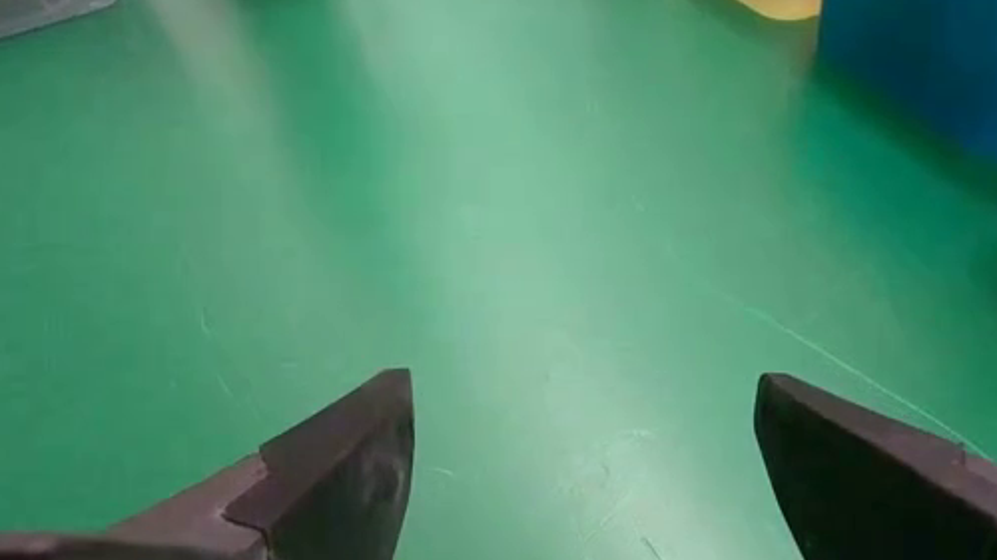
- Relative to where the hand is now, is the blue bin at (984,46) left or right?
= right
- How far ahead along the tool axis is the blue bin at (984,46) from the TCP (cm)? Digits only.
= 13.7
